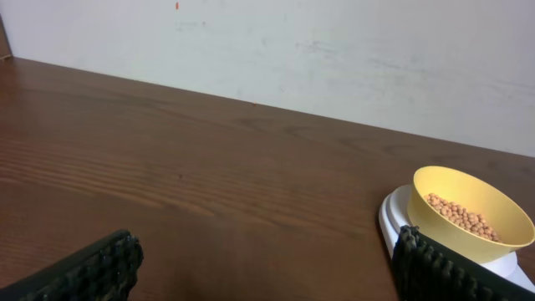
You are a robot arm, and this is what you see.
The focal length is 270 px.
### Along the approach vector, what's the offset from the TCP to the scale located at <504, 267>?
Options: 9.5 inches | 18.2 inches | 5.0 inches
5.0 inches

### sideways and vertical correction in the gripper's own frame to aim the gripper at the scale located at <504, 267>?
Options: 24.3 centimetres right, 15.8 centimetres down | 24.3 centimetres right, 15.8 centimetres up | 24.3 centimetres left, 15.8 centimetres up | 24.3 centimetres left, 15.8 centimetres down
24.3 centimetres right, 15.8 centimetres down

